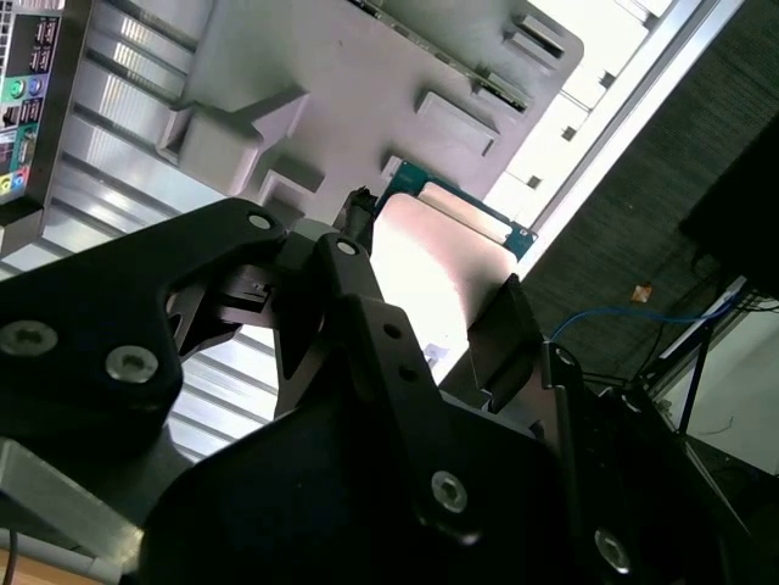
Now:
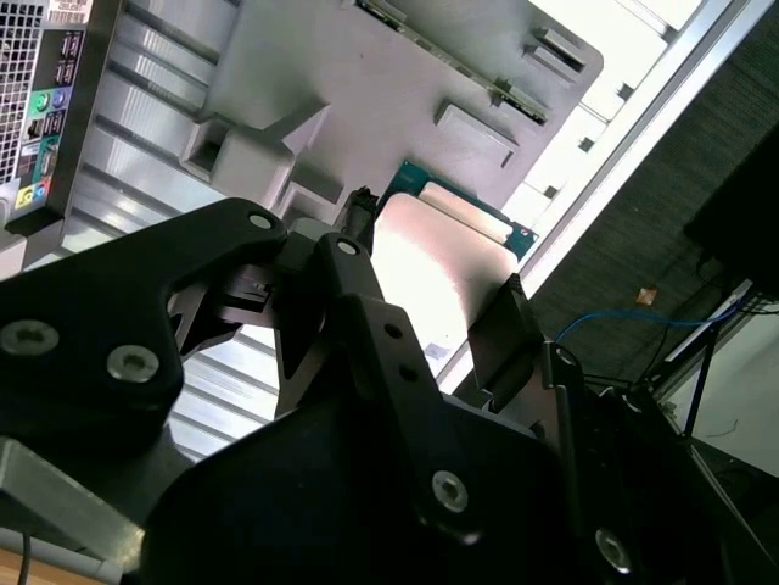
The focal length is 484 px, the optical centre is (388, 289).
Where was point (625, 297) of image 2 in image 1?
[620, 295]
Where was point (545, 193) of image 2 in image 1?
[528, 183]
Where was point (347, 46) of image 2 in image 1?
[326, 34]
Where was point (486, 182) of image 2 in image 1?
[468, 172]
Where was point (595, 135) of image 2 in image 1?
[578, 124]
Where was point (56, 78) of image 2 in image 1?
[32, 65]
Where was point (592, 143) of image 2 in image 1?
[574, 132]
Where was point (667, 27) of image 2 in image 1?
[648, 14]
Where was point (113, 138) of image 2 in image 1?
[93, 127]
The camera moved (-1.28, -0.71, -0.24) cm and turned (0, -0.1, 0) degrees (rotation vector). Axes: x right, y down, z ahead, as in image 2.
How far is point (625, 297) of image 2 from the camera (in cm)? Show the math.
In image 1: (620, 295)
Lens distortion: small
With the camera's turn undone = (620, 295) rotated by (0, 0.1, 0) degrees = (621, 295)
Parallax in x = 621 − 625 = -4 px, too small to triangulate
Depth by eye ≈ 131.4 cm
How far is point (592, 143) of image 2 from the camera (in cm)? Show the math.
In image 1: (574, 132)
Lens distortion: small
With the camera's turn undone = (574, 132) rotated by (0, 0.1, 0) degrees = (575, 132)
Parallax in x = 575 − 592 = -17 px
Pixels from centre = 575 − 388 = 187 px
Depth = (focal length × move right − pixels from centre × move ahead) / parallax = (484 × (-1.28) − 187 × (-0.24)) / (-17) = (-619.52 − (-44.88)) / (-17) = -574.64 / (-17) = 33.8 cm
